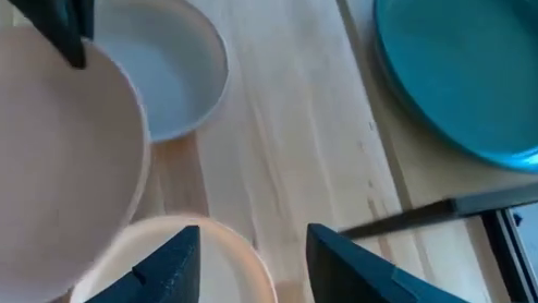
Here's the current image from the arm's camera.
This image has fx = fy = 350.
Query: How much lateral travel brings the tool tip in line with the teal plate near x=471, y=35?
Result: 18.9 centimeters right.
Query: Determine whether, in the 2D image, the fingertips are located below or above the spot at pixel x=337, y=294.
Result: Above.
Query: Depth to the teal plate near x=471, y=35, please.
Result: 28.2 centimeters.
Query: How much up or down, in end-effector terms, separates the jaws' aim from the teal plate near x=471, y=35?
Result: 6.6 centimeters up.
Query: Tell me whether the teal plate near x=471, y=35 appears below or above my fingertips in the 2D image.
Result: Above.
